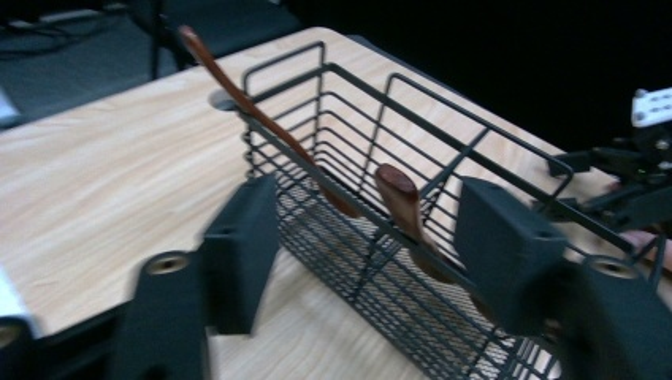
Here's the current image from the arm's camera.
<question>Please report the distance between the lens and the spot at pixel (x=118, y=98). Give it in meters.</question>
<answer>Close to 0.386m.</answer>
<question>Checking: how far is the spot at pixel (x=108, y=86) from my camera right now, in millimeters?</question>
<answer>The spot at pixel (x=108, y=86) sits about 1370mm away.</answer>
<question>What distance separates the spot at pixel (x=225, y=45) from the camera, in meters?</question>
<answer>Looks like 0.826m.</answer>
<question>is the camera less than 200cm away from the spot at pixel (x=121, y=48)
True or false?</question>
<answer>true</answer>
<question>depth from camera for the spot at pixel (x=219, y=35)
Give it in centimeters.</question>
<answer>I'd say 85.1cm.</answer>
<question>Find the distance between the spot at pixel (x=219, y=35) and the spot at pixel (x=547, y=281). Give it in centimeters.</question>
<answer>Estimated: 93.9cm.</answer>
